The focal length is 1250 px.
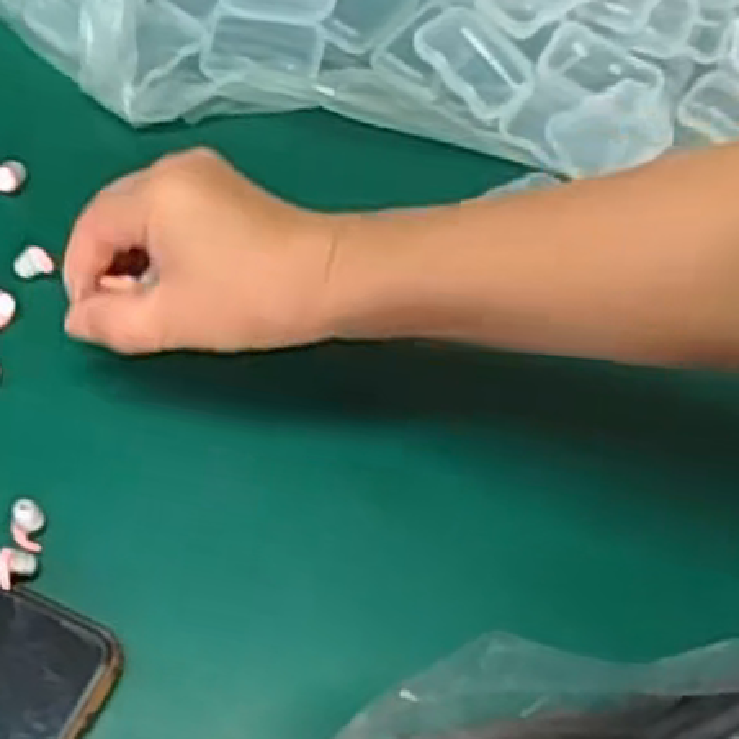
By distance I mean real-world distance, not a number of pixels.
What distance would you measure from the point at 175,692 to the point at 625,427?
0.22 meters

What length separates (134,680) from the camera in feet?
1.43

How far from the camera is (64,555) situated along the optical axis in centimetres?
46.0

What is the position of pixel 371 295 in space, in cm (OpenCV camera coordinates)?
(0.0, -2.5, 44.9)

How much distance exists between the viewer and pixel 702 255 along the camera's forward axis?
1.325ft

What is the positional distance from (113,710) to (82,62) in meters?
0.31

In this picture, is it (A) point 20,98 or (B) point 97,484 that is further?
(A) point 20,98

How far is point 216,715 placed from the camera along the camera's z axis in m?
0.44

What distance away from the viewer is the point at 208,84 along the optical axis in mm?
598

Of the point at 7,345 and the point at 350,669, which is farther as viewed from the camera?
the point at 7,345

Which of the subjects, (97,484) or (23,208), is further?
(23,208)

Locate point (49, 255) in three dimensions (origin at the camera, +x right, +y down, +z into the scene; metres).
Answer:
(-0.137, -0.048, 0.533)

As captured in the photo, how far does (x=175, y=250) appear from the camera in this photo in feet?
1.50

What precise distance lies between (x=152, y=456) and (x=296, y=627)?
0.09 metres

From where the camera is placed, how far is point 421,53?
61.8 cm

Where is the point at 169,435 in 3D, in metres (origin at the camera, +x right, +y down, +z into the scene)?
(-0.081, 0.027, 0.498)

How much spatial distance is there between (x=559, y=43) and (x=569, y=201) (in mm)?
222

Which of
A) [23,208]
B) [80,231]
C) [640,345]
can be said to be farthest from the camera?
[23,208]

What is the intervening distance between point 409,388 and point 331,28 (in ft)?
0.65

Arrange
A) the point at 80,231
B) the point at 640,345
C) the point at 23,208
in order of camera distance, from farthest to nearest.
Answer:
the point at 23,208, the point at 80,231, the point at 640,345

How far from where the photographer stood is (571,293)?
1.388 ft

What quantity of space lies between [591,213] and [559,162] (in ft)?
0.59

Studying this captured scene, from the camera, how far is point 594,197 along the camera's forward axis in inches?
16.79
